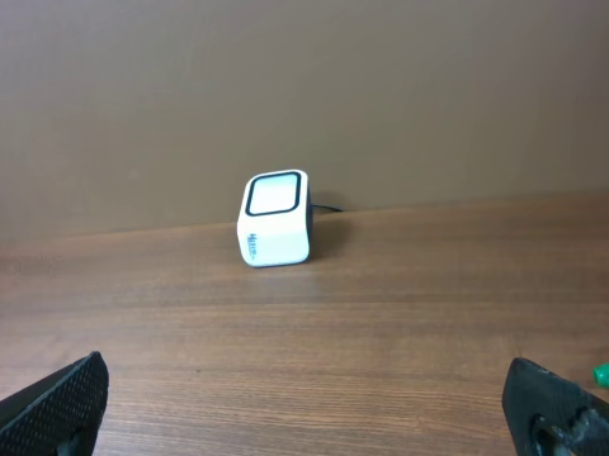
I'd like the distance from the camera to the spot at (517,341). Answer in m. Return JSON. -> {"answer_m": 0.340}
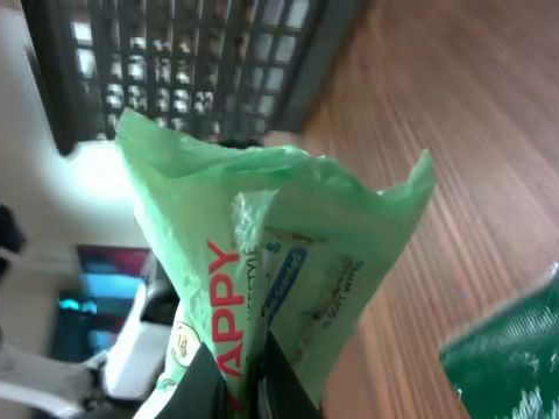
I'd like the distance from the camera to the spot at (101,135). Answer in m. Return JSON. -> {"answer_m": 0.400}
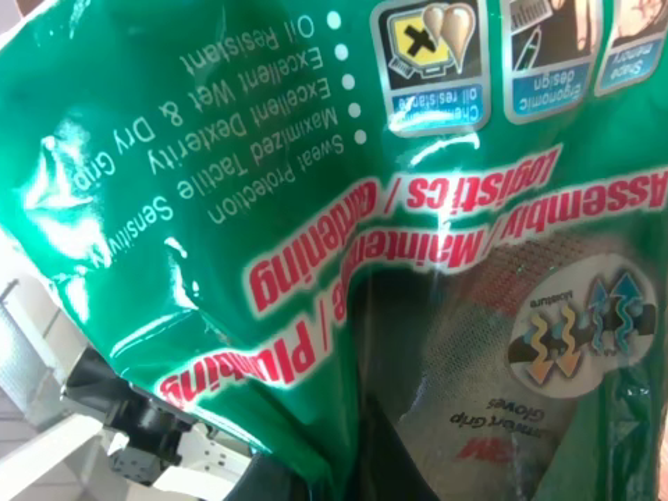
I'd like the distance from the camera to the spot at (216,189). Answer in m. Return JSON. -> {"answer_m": 0.065}
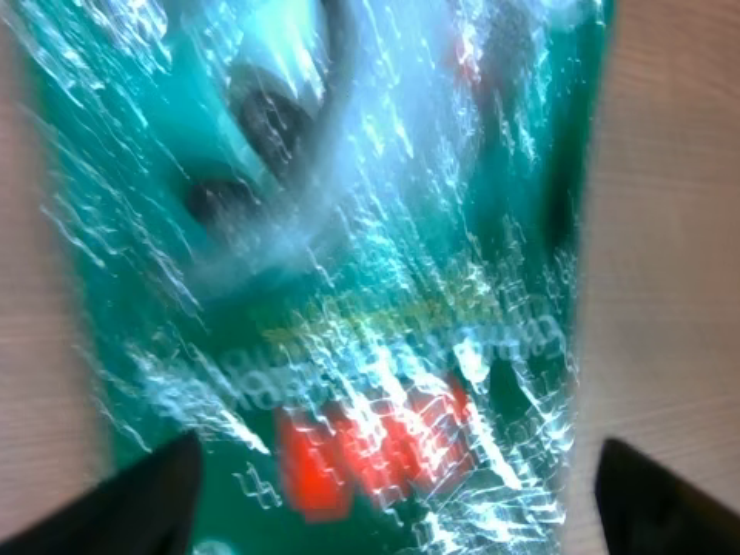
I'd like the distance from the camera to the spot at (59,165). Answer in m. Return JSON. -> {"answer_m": 0.108}
